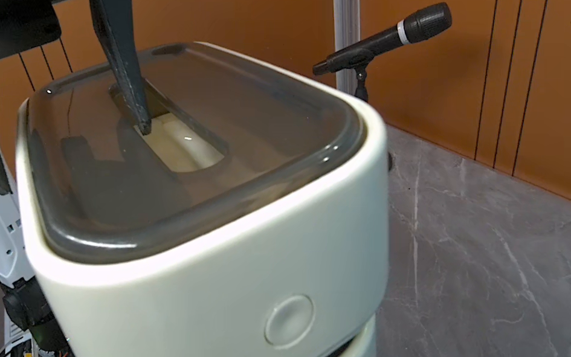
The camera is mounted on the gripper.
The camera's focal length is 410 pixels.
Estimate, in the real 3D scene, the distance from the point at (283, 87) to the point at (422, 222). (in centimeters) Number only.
58.6
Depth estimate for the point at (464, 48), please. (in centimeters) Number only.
80.0
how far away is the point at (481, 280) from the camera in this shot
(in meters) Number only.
0.594
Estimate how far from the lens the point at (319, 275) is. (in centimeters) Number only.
12.2
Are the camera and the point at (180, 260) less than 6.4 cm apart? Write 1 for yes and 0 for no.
0
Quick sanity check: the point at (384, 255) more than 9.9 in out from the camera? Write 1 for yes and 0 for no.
0
